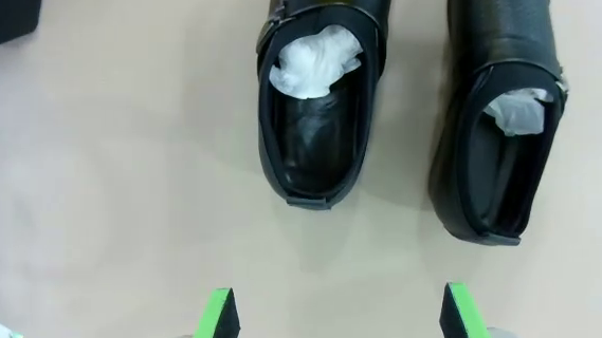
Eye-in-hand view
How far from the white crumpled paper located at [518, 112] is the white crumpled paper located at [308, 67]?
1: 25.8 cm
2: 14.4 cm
2
